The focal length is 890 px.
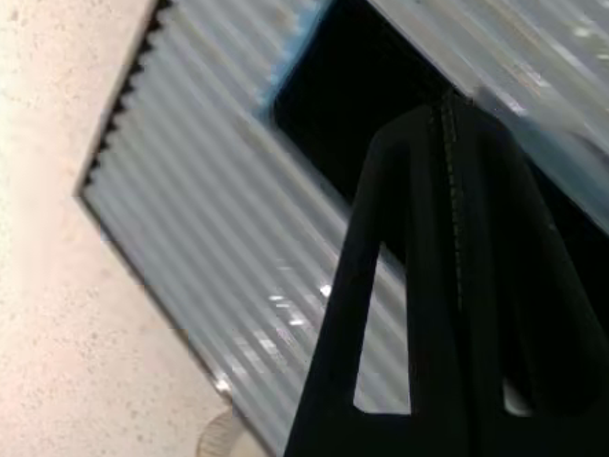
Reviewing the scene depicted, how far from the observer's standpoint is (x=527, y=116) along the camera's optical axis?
0.117m

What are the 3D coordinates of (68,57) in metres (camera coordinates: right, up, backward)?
(-0.117, 0.086, -0.447)

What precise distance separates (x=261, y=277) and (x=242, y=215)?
0.038ft

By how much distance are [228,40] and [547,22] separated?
2.37 inches

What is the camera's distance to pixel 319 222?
0.147 meters

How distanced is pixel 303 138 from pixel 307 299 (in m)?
0.028

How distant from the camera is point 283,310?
158 millimetres

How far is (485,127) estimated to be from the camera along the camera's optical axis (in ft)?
0.381

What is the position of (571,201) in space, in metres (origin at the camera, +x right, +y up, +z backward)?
(0.035, 0.004, -0.115)

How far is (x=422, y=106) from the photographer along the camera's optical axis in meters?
0.129

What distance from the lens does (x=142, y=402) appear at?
473 millimetres

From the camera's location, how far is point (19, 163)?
500mm

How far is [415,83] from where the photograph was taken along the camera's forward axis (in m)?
0.132

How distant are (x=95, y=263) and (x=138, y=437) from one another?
0.308 ft

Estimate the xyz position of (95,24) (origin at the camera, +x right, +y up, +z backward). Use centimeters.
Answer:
(-9.9, 9.8, -42.6)

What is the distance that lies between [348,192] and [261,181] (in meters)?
0.017

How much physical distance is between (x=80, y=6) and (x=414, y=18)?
1.108 feet

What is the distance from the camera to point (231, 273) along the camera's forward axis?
165 mm
